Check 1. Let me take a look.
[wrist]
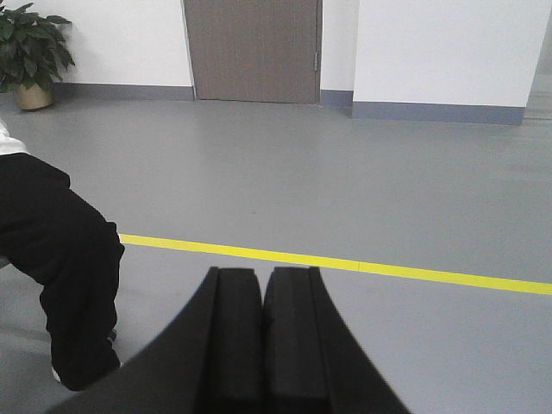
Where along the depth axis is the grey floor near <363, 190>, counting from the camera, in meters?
~1.91 meters
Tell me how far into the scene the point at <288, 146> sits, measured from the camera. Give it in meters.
~2.38 meters
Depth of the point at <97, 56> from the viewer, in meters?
~3.23 meters
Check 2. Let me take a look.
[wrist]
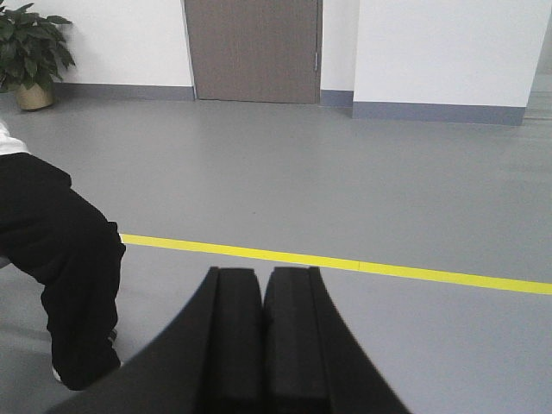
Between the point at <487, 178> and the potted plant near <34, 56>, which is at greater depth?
The potted plant near <34, 56>
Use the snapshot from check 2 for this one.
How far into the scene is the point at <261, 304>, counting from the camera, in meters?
~0.11 meters
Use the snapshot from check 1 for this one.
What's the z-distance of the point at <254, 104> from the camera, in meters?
~3.03 meters
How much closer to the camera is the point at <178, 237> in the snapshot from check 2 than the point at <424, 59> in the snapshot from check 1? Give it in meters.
0.78 meters
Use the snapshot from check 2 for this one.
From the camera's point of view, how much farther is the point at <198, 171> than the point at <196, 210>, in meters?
~0.32 meters
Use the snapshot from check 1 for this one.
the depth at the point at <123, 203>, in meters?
~1.92 meters
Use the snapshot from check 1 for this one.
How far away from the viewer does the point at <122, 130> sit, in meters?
~2.72 meters
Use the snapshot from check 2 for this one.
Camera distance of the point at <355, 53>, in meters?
~2.73 meters
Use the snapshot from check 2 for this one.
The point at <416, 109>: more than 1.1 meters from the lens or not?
Yep
